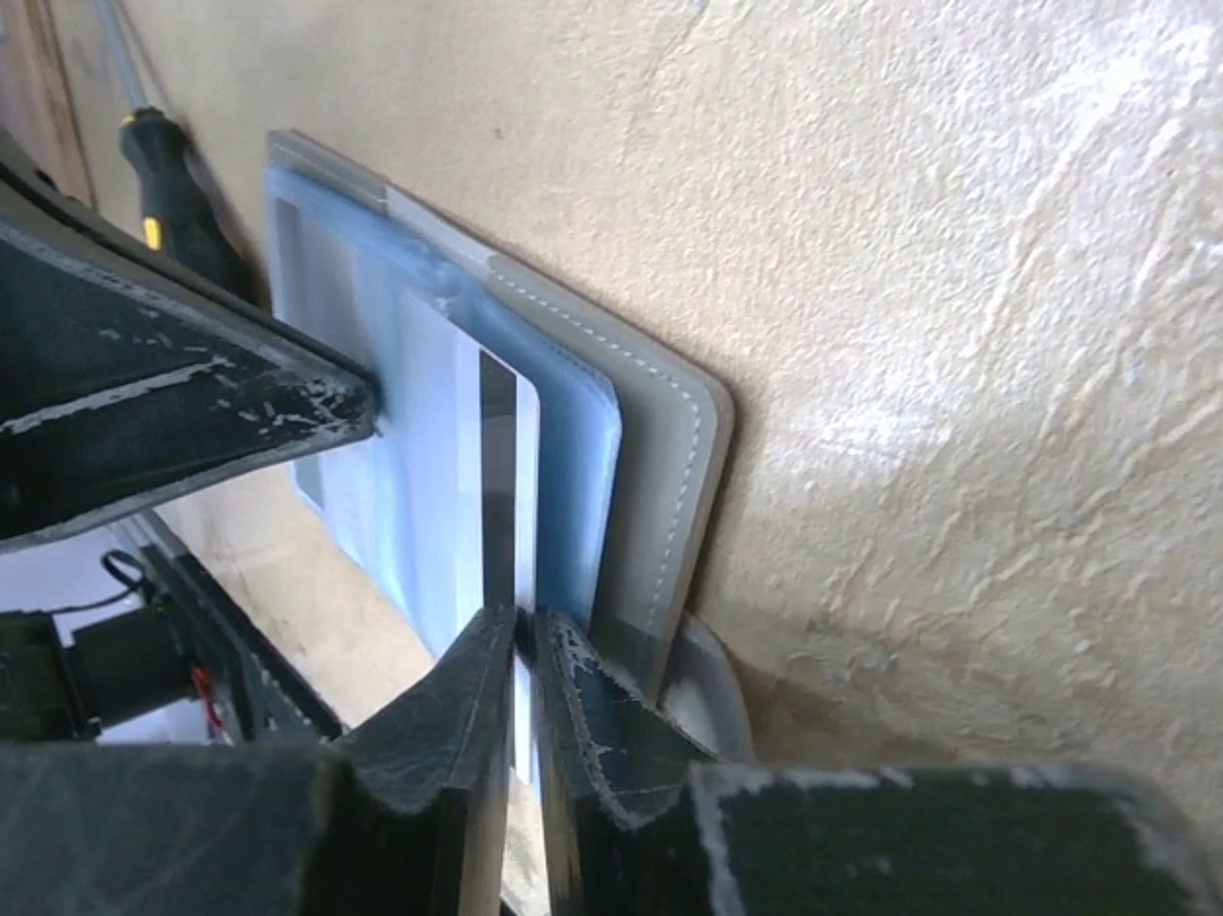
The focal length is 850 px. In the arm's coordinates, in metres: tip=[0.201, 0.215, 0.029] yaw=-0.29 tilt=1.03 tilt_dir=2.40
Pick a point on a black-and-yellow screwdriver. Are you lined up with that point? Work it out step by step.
Black-and-yellow screwdriver: pixel (177, 214)
Where the gripper would land if lowered vertically: (609, 597)
Gap right in the picture ≈ -0.183 m
Gap up in the picture ≈ 0.052 m
Picture right, in the arm's axes = (cos(yaw), sin(yaw)) = (cos(-0.29), sin(-0.29)) = (0.958, -0.286)
Picture up, in the arm's axes = (-sin(yaw), cos(yaw)) = (0.286, 0.958)
Move = gap right × picture right + gap up × picture up = -0.183 × (0.958, -0.286) + 0.052 × (0.286, 0.958) = (-0.160, 0.102) m
Goal = tip + move = (0.201, 0.215) + (-0.160, 0.102) = (0.041, 0.317) m
Distance to move = √((-0.160)² + 0.102²) = 0.190 m
Lined up (within 0.02 m)? 0.190 ≥ 0.02, so no
